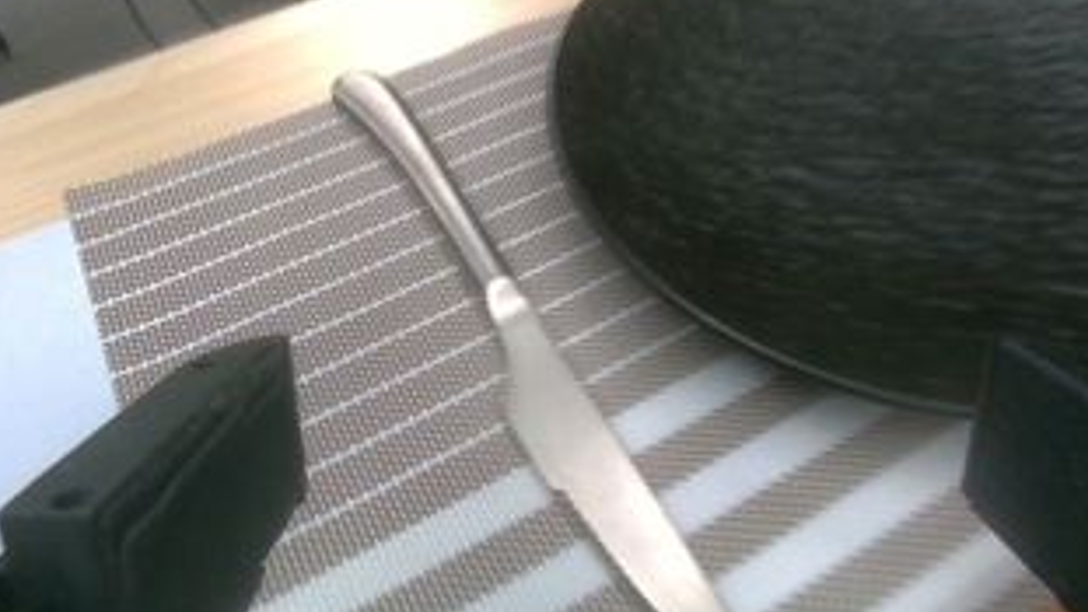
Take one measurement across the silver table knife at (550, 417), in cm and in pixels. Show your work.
Physical span ≈ 1.9 cm
Edge pixels: (520, 437), (585, 396)
Span in pixels = √((585 − 520)² + (437 − 396)²) = 77 px
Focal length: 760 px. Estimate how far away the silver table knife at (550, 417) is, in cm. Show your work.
Distance from the camera = focal length × physical span ÷ span in pixels = 760 × 1.9 ÷ 77 = 18.8 cm
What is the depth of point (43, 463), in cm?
18.3
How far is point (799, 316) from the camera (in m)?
0.182
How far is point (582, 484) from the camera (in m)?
0.177
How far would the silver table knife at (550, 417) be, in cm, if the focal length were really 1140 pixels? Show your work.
Distance from the camera = focal length × physical span ÷ span in pixels = 1140 × 1.9 ÷ 77 = 28.1 cm
